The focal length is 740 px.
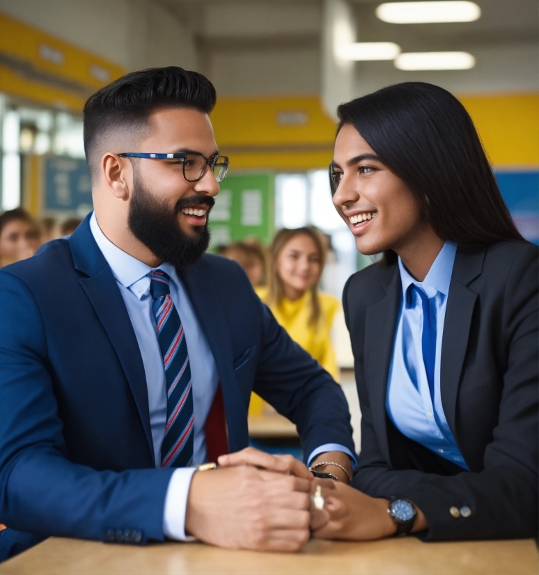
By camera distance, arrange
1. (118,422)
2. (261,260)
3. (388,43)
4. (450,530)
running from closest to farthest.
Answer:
(450,530), (118,422), (261,260), (388,43)

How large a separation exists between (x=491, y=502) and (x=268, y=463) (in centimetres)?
41

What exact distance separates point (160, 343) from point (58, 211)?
5989 millimetres

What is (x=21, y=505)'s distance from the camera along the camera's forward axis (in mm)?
1338

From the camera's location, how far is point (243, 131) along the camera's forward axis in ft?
37.1

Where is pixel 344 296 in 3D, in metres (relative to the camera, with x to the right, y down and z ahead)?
(0.20, 0.02, 2.02)

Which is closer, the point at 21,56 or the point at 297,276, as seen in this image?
the point at 297,276

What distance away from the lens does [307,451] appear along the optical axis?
1907mm

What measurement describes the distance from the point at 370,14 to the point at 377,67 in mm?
1042

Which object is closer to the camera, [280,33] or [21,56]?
[21,56]

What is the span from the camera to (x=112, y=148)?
6.33 ft

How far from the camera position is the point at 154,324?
5.91ft

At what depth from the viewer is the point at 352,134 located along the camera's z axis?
172cm

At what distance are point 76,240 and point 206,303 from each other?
0.37 m

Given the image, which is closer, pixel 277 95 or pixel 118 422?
pixel 118 422

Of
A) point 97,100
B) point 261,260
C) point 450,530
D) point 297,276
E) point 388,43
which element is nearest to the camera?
point 450,530

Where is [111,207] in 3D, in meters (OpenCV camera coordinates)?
(-0.41, -0.21, 1.91)

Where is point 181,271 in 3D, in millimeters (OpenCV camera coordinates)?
(-238, -42, 1999)

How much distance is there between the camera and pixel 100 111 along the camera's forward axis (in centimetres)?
197

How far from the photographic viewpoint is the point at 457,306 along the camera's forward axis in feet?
5.25

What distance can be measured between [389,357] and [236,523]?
66 centimetres

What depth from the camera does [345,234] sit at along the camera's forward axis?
1100 cm

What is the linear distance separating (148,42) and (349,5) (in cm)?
278
